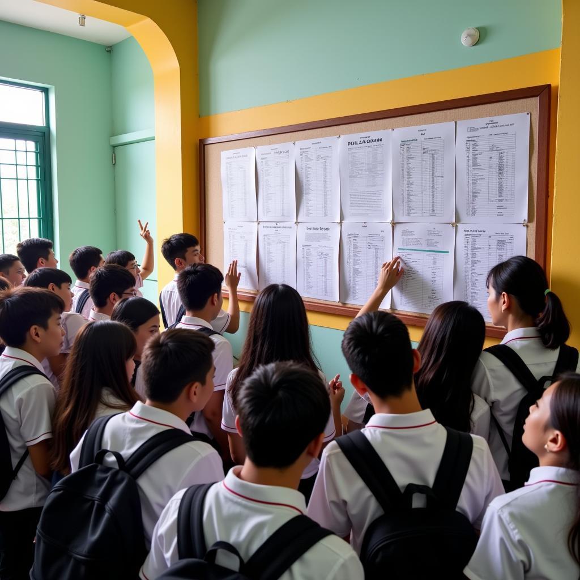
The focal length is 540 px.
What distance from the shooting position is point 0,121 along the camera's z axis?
183 inches

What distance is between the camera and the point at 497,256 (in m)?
2.32

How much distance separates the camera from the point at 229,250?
3.64 metres

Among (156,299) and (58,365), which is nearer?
(58,365)

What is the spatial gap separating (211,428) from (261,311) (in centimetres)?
66

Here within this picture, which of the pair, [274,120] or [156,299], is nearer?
[274,120]

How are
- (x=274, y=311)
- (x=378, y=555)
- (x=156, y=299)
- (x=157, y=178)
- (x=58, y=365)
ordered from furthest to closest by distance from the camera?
(x=156, y=299) > (x=157, y=178) > (x=58, y=365) > (x=274, y=311) > (x=378, y=555)

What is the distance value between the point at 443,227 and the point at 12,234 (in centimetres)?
402

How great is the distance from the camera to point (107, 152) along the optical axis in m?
5.18

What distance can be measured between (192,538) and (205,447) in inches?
13.6

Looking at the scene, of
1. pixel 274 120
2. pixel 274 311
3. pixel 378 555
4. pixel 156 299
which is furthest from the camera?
pixel 156 299

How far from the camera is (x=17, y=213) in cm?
490

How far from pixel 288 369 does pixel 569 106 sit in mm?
1606

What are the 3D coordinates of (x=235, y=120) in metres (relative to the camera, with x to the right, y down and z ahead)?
(-0.35, -1.09, 3.52)

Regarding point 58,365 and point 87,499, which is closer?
point 87,499

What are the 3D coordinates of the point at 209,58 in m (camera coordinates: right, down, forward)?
(-0.55, -1.58, 3.69)

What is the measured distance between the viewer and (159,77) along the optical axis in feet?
12.8

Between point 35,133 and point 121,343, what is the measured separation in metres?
3.96

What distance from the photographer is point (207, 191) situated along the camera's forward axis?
380 centimetres

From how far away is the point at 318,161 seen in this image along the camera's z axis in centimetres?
301

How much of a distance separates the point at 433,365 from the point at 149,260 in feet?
9.84

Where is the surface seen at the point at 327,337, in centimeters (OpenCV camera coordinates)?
(22, 27, 310)

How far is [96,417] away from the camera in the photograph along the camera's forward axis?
1.62 m
